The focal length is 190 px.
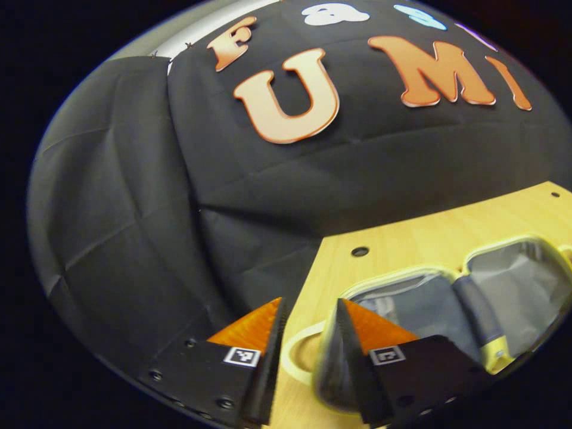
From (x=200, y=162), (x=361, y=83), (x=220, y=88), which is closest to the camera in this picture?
(x=361, y=83)

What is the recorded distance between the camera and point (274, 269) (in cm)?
76.7

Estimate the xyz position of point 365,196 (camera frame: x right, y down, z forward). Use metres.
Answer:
(0.256, -0.068, 0.577)

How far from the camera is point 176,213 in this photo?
0.69 m

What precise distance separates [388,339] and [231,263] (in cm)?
78.6

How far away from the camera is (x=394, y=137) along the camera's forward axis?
0.45m

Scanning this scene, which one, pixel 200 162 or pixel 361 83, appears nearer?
pixel 361 83

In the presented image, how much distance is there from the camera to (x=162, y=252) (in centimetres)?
62.4

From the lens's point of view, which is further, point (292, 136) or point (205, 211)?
point (205, 211)

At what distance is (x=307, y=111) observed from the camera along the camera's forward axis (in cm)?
49.4

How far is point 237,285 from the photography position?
78.0 centimetres

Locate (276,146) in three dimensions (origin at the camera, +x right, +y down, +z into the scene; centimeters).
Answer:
(-3.6, -25.4, 59.9)

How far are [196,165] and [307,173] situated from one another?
47.8 centimetres

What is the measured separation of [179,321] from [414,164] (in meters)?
1.06

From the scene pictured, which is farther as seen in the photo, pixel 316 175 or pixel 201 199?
pixel 201 199

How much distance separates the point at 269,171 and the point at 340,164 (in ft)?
0.80

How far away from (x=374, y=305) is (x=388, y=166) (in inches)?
17.42

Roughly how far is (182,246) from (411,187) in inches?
34.22

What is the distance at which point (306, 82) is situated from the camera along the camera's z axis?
443mm

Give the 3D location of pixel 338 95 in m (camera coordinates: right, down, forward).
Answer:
(0.138, -0.399, 0.440)

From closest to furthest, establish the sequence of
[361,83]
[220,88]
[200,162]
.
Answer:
1. [361,83]
2. [220,88]
3. [200,162]

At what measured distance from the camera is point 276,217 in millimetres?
731

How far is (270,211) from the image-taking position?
0.72 metres
